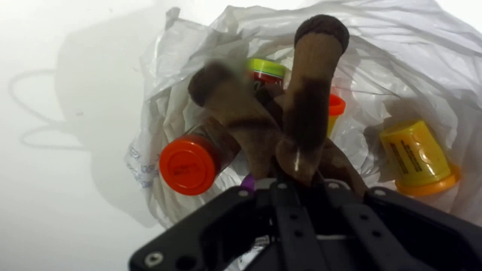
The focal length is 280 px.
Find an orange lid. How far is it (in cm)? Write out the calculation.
Location: (188, 159)
Endpoints: (174, 140), (205, 190)
Size in the image = sqrt((205 - 174)**2 + (190 - 140)**2) = 59 px
Physical size ~ 4.3 cm
Depth = focal length * physical size / size in the image = 280 * 4.3 / 59 = 20.4 cm
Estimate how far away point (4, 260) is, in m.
0.46
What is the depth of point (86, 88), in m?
0.32
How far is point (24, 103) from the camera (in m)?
0.35
